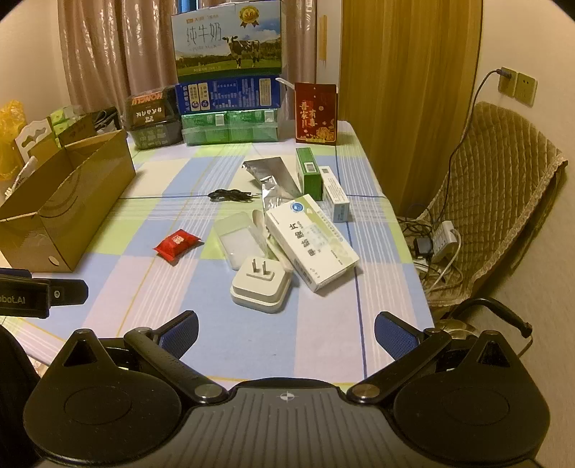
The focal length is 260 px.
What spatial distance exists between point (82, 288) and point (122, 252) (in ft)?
0.86

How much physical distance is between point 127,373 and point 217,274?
308mm

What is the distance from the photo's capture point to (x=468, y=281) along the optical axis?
689 millimetres

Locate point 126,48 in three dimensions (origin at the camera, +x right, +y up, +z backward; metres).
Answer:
(-1.035, 1.299, -1.139)

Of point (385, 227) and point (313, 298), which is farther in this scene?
point (385, 227)

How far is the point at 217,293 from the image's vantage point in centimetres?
33.7

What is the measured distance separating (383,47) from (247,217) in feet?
2.30

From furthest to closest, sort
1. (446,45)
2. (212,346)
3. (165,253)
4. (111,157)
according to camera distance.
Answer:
(446,45)
(111,157)
(165,253)
(212,346)

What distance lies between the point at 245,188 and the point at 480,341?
500 millimetres

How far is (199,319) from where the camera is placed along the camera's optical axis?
0.31 meters

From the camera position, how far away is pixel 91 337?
69mm

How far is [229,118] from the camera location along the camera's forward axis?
632mm

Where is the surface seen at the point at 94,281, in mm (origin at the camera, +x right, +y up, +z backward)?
(-303, -50, -344)

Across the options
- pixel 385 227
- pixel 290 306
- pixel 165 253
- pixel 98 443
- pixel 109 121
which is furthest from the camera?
pixel 109 121

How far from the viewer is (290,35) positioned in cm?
118.6

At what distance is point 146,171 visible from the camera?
1.981 feet

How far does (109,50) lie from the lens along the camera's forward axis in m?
1.10

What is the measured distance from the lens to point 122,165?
519 mm

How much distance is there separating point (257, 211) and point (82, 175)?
340mm

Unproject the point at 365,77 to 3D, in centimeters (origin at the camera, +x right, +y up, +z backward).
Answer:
(24.9, 54.5, -70.0)

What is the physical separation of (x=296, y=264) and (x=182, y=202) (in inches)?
11.25

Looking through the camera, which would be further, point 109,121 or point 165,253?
point 109,121

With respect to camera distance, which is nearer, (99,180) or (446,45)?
(99,180)
